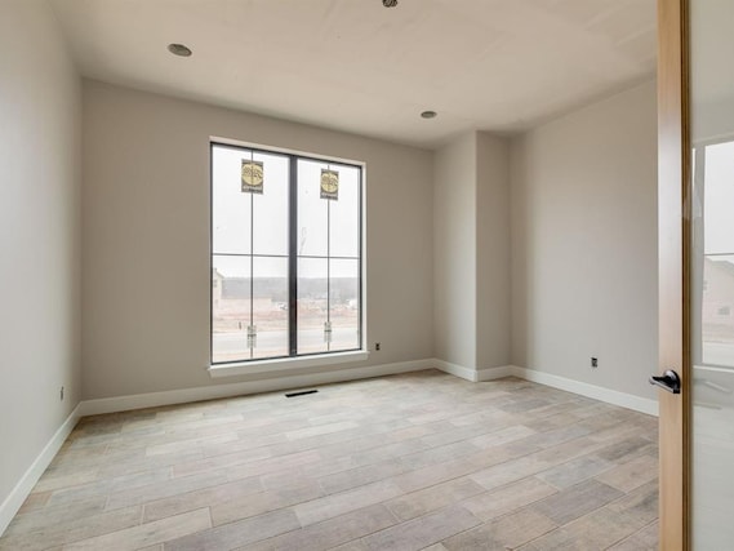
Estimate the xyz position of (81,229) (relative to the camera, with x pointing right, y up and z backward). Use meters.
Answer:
(-2.50, 0.41, -3.44)

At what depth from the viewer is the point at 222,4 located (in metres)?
2.51

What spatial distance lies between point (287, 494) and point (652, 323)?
3327mm

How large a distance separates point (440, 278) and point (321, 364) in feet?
6.37

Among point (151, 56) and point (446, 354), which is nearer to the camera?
point (151, 56)

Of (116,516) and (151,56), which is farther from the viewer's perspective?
(151,56)

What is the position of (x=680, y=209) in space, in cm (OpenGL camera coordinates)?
(99, 21, -116)

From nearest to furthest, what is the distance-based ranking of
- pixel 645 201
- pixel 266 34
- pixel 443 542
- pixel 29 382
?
pixel 443 542
pixel 29 382
pixel 266 34
pixel 645 201

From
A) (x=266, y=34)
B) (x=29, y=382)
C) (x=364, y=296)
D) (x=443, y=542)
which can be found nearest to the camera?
(x=443, y=542)

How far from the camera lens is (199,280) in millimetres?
3894

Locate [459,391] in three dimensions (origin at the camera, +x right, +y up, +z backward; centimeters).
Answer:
(101, -126, -408)

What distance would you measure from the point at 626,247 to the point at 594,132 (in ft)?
4.01

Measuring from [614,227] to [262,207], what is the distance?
3.67 m

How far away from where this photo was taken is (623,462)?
2452mm

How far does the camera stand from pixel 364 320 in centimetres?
483

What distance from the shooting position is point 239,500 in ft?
7.05

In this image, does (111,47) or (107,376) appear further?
(107,376)

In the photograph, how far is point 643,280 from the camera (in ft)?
11.0

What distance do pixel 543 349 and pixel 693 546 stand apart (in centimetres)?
333

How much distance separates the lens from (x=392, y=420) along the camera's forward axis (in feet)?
10.8

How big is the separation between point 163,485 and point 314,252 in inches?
112

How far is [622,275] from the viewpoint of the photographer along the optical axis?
3534mm

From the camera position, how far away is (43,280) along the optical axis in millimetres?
2518
